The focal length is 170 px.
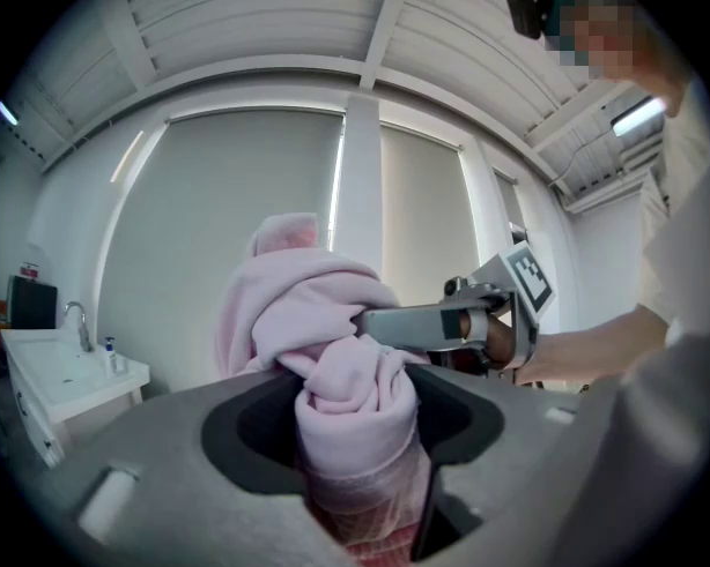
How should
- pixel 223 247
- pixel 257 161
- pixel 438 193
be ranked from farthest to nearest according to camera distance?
pixel 438 193 > pixel 257 161 > pixel 223 247

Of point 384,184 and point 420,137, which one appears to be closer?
point 384,184

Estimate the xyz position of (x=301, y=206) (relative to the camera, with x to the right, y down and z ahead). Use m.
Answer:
(-0.277, -0.399, 0.829)

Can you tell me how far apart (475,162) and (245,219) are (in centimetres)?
164.1

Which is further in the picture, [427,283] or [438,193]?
[438,193]

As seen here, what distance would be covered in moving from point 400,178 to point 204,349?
143.6 cm

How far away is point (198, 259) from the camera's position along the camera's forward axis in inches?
26.73

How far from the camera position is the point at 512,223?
1250mm

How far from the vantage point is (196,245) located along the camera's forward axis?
26.84 inches

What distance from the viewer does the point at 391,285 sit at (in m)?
0.87

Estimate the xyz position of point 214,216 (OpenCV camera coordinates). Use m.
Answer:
(-0.725, -0.344, 0.720)

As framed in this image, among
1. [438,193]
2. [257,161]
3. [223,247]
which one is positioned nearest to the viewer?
[223,247]

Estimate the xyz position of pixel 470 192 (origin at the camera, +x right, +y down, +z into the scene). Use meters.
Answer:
(0.890, -0.707, 1.107)

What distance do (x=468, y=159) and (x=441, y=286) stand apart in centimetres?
113.6

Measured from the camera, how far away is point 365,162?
76.4cm

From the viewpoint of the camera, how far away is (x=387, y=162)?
981 millimetres

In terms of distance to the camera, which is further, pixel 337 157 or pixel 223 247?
pixel 337 157

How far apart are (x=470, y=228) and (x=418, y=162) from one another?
594 millimetres

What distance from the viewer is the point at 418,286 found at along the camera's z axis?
90.2 cm

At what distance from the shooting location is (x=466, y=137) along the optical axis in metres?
1.03

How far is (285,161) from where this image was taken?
0.84 m

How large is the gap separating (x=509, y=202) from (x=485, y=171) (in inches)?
25.93

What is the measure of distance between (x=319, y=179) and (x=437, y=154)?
990mm
